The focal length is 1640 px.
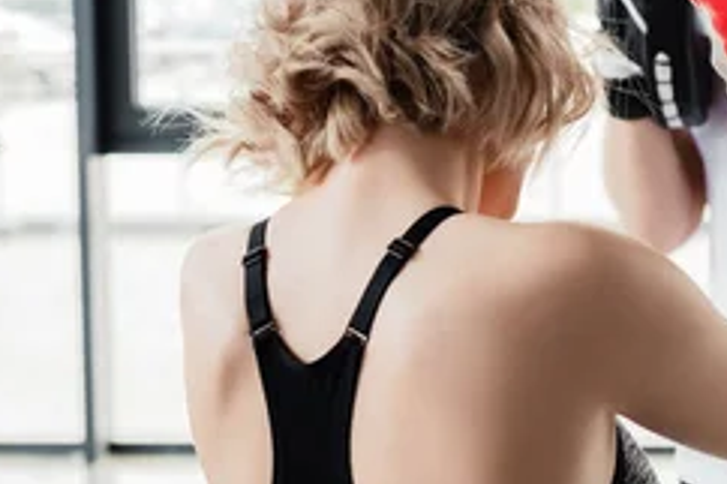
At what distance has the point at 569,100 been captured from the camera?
110 centimetres

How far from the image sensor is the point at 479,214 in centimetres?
112

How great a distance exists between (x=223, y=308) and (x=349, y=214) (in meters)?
0.11

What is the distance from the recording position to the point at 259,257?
1108 millimetres

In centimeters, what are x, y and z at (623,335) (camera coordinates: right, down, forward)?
(16, 6, 98)

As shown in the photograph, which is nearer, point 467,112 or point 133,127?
point 467,112

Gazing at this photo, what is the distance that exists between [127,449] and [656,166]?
3.20 meters

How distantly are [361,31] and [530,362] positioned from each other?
0.79 ft

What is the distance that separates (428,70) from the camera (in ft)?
3.42

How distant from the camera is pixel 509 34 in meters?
1.06

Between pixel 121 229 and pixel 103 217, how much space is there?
0.78 ft

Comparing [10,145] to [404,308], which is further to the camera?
[10,145]

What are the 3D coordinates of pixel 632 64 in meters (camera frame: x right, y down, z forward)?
(0.26, -0.17, 1.58)

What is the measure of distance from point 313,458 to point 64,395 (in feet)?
12.6

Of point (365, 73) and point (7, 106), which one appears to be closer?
point (365, 73)

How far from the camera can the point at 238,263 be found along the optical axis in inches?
44.6

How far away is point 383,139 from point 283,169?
9cm

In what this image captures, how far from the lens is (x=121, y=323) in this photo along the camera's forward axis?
535 cm

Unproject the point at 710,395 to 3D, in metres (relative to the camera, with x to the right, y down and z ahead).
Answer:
(0.22, 0.10, 1.01)

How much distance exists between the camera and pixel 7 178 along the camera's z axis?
190 inches

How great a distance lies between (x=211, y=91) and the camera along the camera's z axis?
464cm
